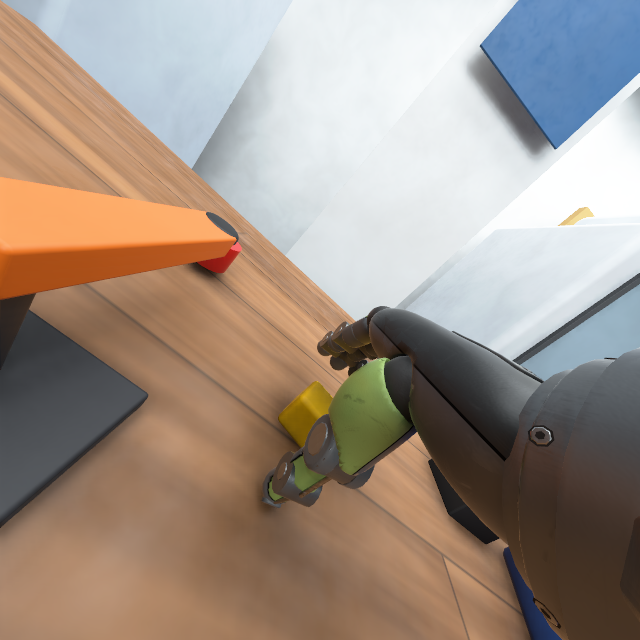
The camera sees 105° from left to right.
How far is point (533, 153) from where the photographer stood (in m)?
0.873

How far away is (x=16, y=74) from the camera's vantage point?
266mm

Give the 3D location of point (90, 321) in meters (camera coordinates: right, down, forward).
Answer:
(-0.122, 0.001, 0.129)

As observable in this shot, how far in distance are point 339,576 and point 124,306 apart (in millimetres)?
196

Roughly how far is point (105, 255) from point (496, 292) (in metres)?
1.959

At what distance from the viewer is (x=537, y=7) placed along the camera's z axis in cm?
70.0

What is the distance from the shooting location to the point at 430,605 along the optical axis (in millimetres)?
154

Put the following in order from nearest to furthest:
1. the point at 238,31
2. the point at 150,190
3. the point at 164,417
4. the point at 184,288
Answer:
the point at 164,417
the point at 184,288
the point at 150,190
the point at 238,31

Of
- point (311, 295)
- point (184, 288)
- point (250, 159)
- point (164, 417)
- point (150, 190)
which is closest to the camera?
point (164, 417)

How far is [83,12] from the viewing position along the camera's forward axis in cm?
86.2

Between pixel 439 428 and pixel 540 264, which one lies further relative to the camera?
pixel 540 264

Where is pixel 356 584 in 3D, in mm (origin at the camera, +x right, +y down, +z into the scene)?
(20, 142, 130)

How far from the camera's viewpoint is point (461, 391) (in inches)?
2.48

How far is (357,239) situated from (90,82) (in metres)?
0.820

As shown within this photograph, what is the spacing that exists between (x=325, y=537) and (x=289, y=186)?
278.3 centimetres

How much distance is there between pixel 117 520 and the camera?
85 mm

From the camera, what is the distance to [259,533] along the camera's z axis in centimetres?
11.4

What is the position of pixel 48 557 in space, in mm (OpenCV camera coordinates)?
(-79, 69, 70)

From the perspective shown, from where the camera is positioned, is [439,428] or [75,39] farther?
[75,39]

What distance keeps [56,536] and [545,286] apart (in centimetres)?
182.3

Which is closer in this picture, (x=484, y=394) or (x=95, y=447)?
(x=484, y=394)

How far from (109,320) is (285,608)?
163mm

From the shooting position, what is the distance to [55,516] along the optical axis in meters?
0.076
